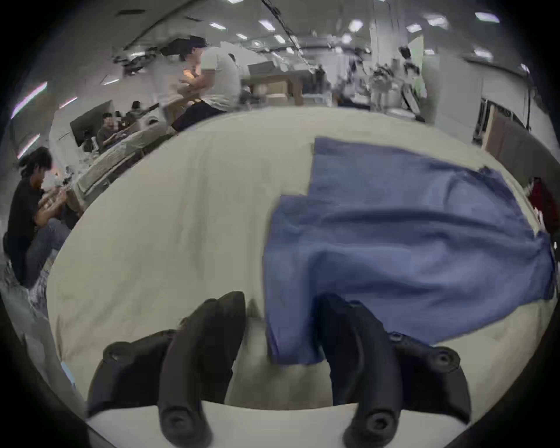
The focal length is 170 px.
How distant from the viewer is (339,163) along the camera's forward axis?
0.23m

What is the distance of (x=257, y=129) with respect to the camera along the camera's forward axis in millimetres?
421

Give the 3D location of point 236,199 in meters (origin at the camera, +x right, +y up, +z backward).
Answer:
(-0.052, 0.029, -0.193)

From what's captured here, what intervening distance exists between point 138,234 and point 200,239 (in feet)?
0.39

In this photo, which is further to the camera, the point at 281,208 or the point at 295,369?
the point at 281,208

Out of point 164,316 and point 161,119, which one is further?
point 161,119

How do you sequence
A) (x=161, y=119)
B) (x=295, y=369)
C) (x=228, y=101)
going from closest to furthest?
1. (x=295, y=369)
2. (x=228, y=101)
3. (x=161, y=119)

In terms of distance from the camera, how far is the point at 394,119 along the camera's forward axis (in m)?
0.49

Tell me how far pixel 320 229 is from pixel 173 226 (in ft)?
0.58

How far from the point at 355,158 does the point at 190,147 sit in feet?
1.46

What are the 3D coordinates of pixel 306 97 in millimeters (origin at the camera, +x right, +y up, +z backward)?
(335, 1668, -1747)

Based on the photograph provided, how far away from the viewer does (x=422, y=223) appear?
16.2 centimetres

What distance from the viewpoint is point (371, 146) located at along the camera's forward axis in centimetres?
26.2

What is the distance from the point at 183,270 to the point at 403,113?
10.239 feet

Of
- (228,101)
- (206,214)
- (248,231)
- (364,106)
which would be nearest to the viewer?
(248,231)

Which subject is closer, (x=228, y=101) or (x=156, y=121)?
(x=228, y=101)

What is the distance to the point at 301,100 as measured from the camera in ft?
4.34

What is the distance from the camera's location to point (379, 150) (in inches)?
9.79

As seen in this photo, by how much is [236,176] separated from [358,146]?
0.22m

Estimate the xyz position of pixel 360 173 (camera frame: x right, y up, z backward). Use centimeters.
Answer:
(10.9, 6.9, -20.3)

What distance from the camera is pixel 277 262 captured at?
0.429 feet

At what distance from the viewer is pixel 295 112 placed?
22.30 inches

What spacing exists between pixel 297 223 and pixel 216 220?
0.09 m
